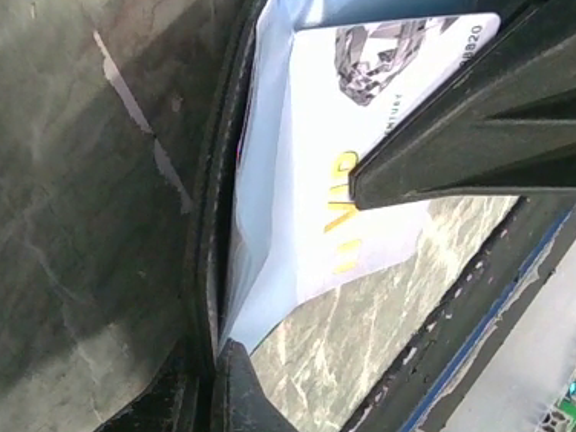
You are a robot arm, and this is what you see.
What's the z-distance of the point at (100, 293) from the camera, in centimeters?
14.3 cm

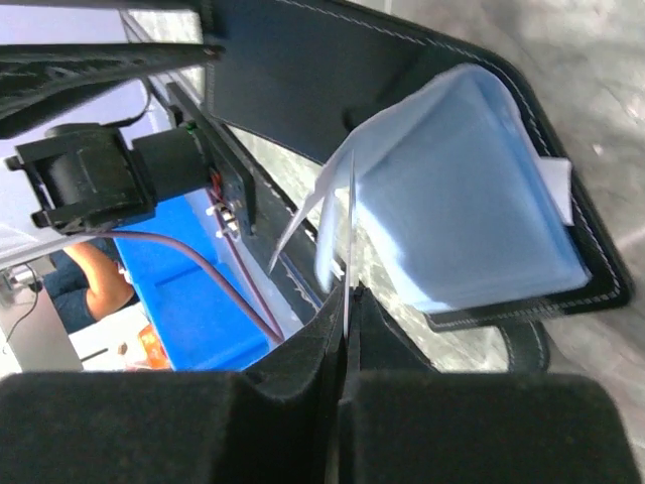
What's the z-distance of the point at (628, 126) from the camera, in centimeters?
9.8 cm

